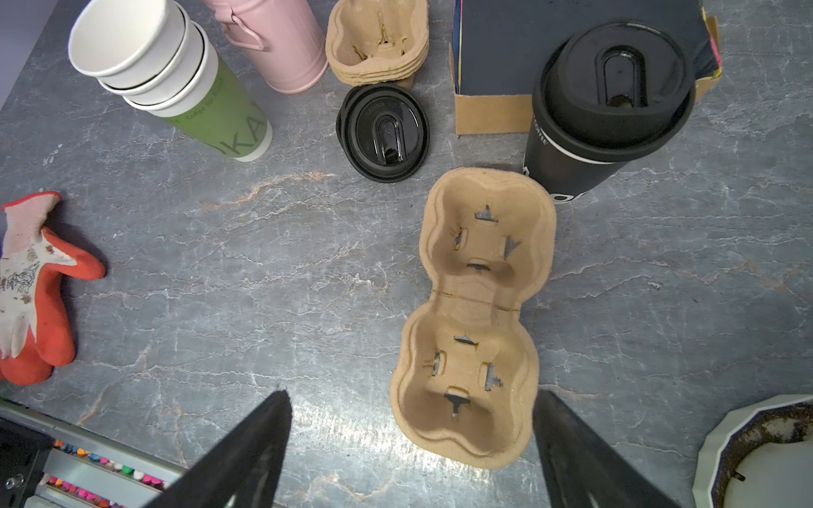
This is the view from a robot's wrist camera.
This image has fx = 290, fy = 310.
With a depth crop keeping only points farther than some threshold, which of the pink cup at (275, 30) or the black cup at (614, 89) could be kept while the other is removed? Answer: the pink cup
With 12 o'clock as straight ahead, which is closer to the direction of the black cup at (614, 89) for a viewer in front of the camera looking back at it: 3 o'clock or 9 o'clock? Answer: 9 o'clock
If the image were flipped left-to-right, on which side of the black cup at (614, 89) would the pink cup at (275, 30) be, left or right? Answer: right
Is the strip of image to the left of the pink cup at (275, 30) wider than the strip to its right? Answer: no
